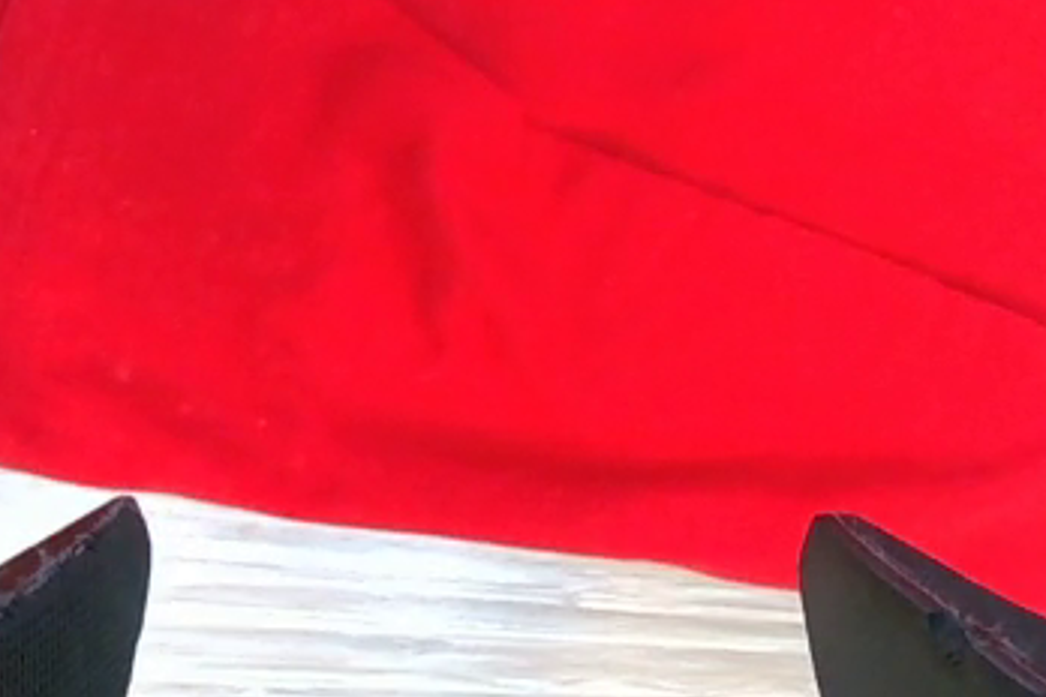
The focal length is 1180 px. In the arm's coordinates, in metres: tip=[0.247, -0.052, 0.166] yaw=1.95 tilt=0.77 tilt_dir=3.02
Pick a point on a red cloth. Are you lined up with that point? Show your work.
Red cloth: at (677, 103)
Spot straight below the gripper: (222, 324)
Gap right in the picture ~ 0.126 m
Gap up in the picture ~ 0.052 m
Picture right, in the arm's axes = (cos(yaw), sin(yaw)) = (cos(1.95), sin(1.95)) = (-0.370, 0.929)
Picture up, in the arm's axes = (-sin(yaw), cos(yaw)) = (-0.929, -0.370)
Move = gap right * picture right + gap up * picture up = 0.126 * (-0.370, 0.929) + 0.052 * (-0.929, -0.370) = (-0.095, 0.098) m
Goal = tip + move = (0.247, -0.052) + (-0.095, 0.098) = (0.152, 0.046) m
Distance to move = sqrt((-0.095)**2 + 0.098**2) = 0.136 m
Lined up (within 0.02 m)? 0.136 >= 0.02, so no
